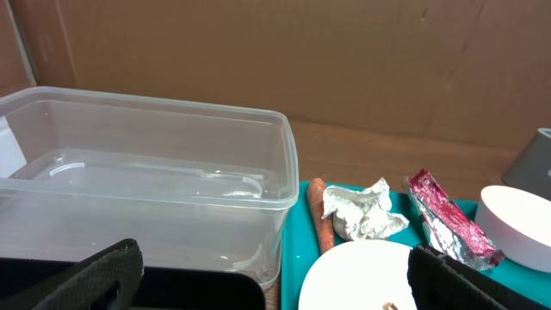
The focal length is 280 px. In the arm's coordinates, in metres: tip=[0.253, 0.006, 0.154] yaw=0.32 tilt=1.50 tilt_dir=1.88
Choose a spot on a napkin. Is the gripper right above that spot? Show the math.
Napkin: pixel (366, 209)
Where the gripper would land: below the picture
Gap right in the picture ≈ 0.120 m
Gap up in the picture ≈ 0.176 m
Picture right, in the arm's axes = (cos(yaw), sin(yaw)) = (cos(0.32), sin(0.32)) = (0.949, 0.315)
Picture up, in the arm's axes = (-sin(yaw), cos(yaw)) = (-0.315, 0.949)
Move = gap right · picture right + gap up · picture up = 0.120 · (0.949, 0.315) + 0.176 · (-0.315, 0.949) = (0.058, 0.205) m
New position = tip + move = (0.253, 0.006) + (0.058, 0.205) = (0.311, 0.211) m
Length of the move = √(0.058² + 0.205²) = 0.213 m
Lined up (within 0.02 m)? 0.213 ≥ 0.02, so no
